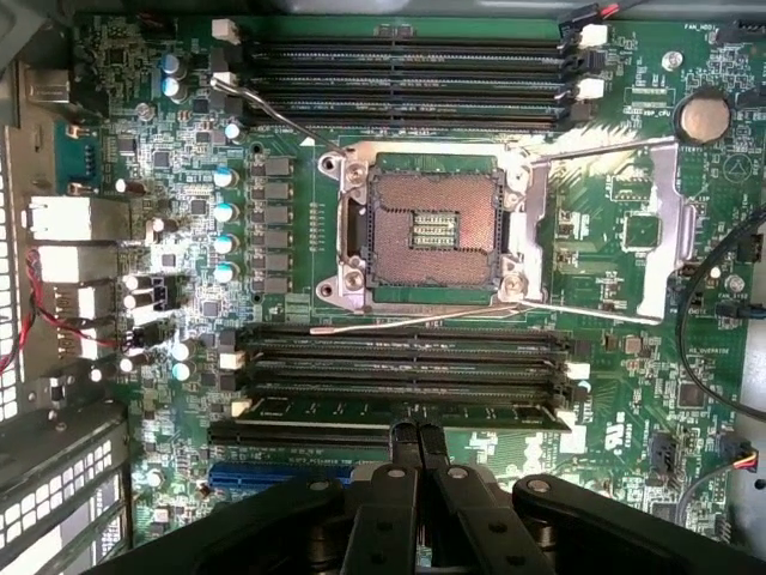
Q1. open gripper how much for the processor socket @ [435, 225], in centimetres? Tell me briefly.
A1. The width across the processor socket @ [435, 225] works out to 6cm.

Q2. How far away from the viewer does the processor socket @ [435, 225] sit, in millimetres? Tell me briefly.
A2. From where the picture was taken, the processor socket @ [435, 225] is about 208mm away.

